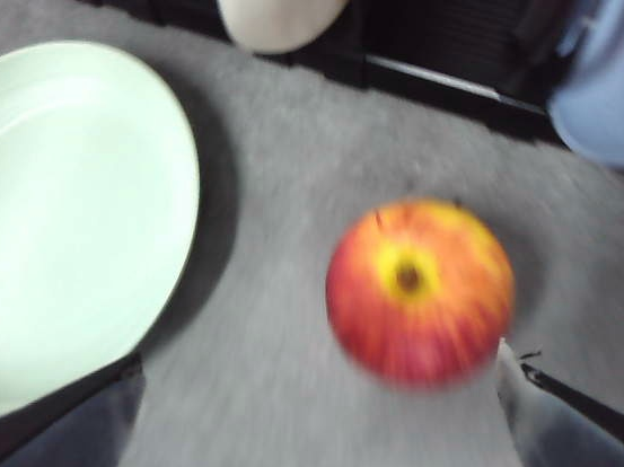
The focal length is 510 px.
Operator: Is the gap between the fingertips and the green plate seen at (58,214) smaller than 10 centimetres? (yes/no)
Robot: No
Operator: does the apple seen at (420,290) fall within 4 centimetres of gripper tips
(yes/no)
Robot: No
